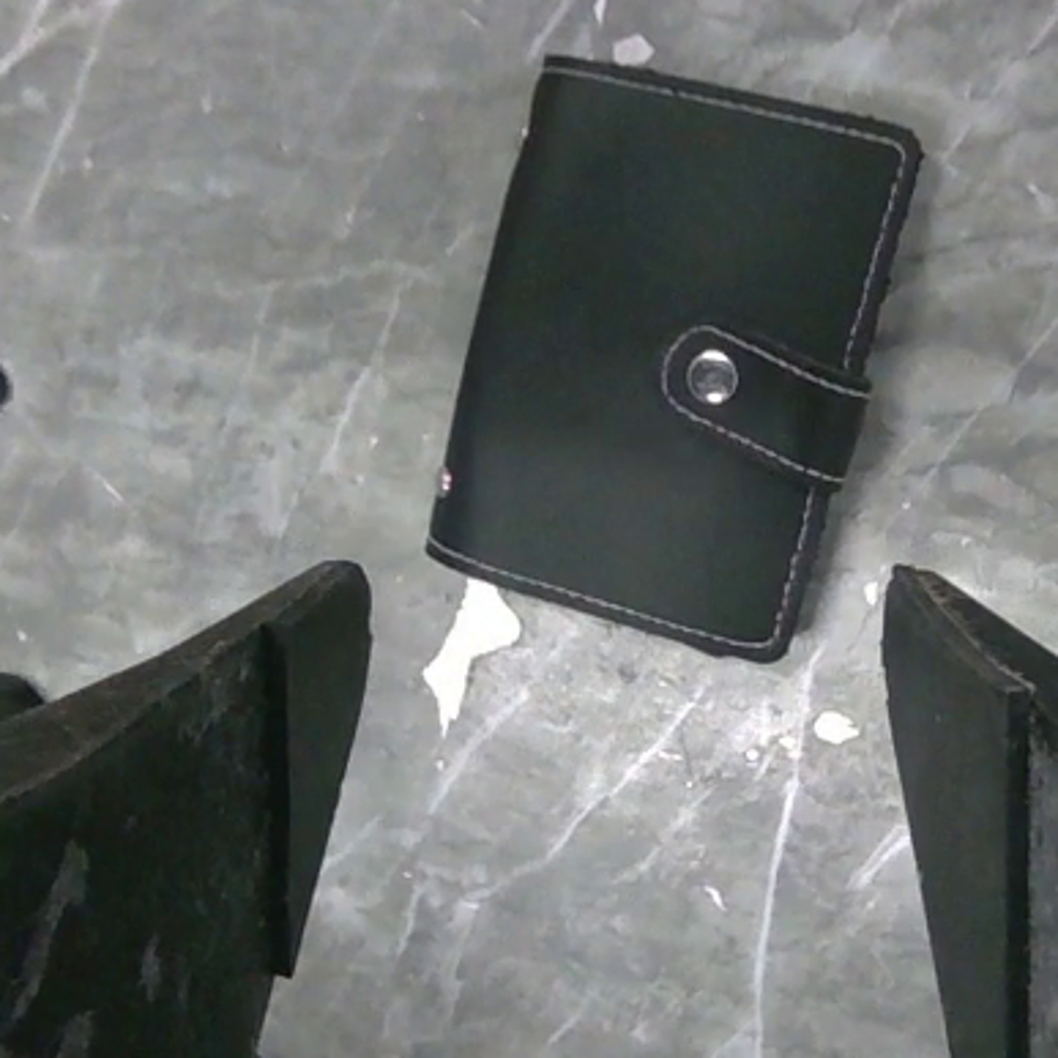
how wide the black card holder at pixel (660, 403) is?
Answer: Approximately 8.0 cm.
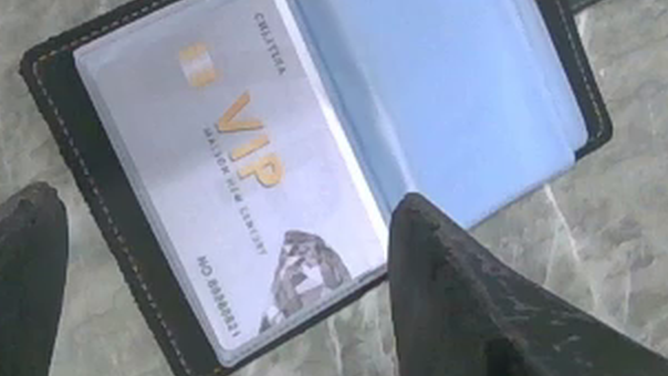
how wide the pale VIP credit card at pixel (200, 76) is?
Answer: Approximately 5.9 cm.
